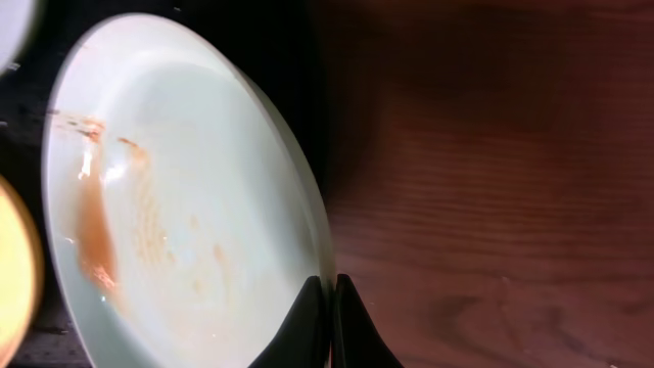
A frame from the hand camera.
Along the camera's viewing axis, point column 385, row 135 is 19.9 cm out.
The depth at point column 15, row 142 is 19.9 cm.
The camera's distance to point column 39, row 48 comes out to 18.8 cm.
The distance from the camera to point column 478, row 337 is 22.3 cm.
Straight-line distance, point column 608, row 297 to point column 370, row 150: 18.8 cm.
Point column 370, row 150 is at a depth of 20.1 cm.
The camera sees point column 608, row 297 at a depth of 21.8 cm.
distance from point column 478, row 337 to point column 385, row 135 is roughly 15.2 cm
